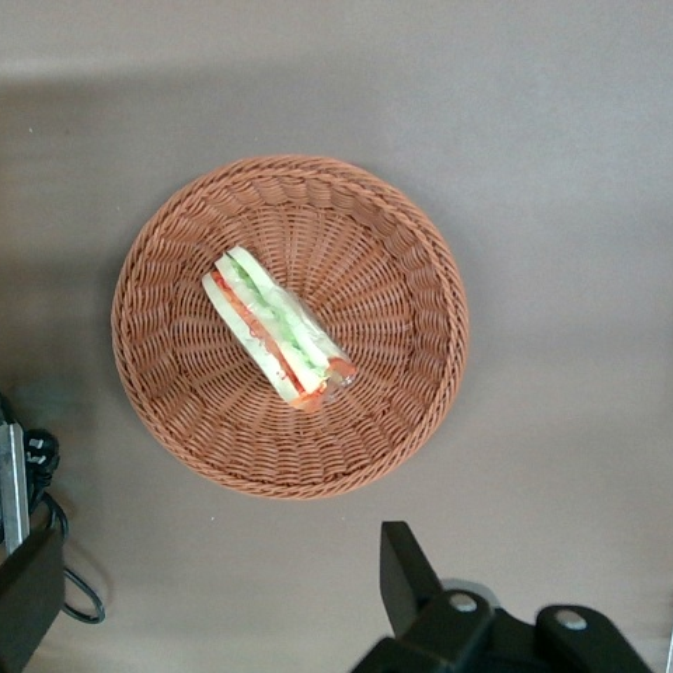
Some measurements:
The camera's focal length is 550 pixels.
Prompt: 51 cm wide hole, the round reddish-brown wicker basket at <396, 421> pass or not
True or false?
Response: True

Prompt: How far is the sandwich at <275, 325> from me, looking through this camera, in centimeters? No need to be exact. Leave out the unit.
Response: 41

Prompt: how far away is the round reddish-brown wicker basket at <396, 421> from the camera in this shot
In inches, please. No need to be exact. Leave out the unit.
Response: 19

